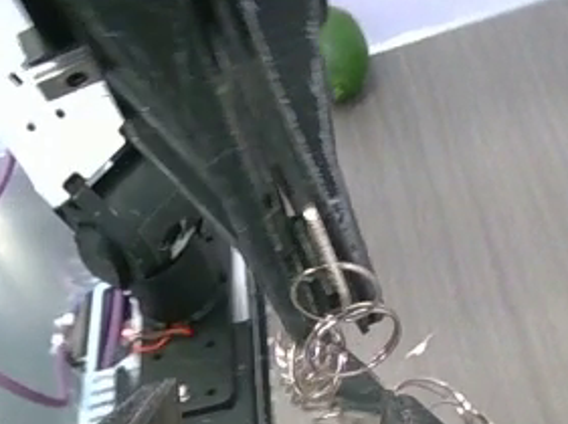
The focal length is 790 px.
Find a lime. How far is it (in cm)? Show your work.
Pixel: (342, 41)
Endpoints: (334, 6), (355, 97)
Span in pixels = sqrt((355 - 334)^2 + (97 - 6)^2) = 93 px
Actual span: about 7.5 cm
Distance = focal length * actual span / span in pixels = 790 * 7.5 / 93 = 63.7 cm
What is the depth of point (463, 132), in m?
0.604
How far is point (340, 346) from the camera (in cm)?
17.9
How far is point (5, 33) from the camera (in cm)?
43.2
